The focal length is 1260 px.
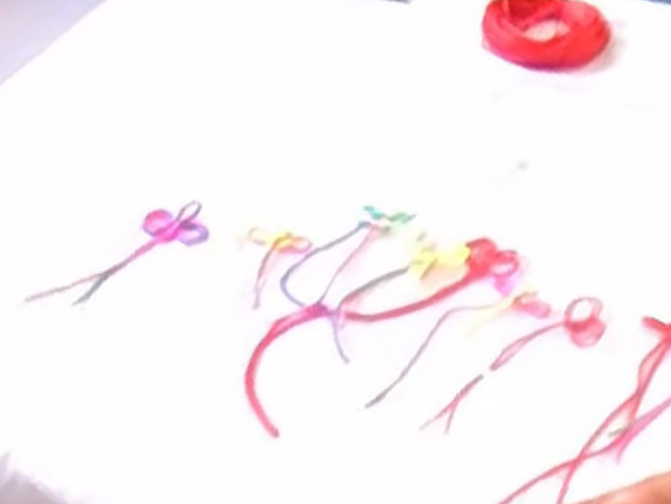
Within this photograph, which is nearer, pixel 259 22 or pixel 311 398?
pixel 311 398

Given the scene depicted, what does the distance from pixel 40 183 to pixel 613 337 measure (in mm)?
380

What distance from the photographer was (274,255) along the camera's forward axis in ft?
2.535

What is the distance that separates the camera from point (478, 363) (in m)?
0.693

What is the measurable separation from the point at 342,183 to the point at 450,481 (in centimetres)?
25.3

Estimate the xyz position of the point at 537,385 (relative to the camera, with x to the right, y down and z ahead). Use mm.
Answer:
(109, 72, 676)

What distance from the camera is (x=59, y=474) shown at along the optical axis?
26.37 inches

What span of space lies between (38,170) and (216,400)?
236 mm

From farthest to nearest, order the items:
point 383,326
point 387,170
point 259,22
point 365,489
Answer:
point 259,22 → point 387,170 → point 383,326 → point 365,489

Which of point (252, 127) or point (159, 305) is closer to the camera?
point (159, 305)

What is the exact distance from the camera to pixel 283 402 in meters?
0.687

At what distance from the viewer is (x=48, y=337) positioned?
2.444 ft

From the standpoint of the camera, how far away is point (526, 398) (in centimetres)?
66.9

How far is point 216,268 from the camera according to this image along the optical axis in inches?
30.49

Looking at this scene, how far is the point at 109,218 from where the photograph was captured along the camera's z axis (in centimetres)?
80.6

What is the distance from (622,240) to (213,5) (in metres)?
0.413

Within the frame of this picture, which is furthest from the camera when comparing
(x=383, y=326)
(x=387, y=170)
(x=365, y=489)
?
(x=387, y=170)

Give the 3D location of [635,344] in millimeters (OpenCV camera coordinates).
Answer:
(167, 51, 690)

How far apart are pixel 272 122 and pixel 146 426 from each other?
271 mm

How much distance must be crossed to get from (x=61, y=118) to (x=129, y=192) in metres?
0.102

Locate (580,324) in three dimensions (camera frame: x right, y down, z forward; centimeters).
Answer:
(13.9, 4.1, 70.6)

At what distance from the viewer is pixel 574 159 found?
0.817 metres

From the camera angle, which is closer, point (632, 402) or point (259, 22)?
point (632, 402)
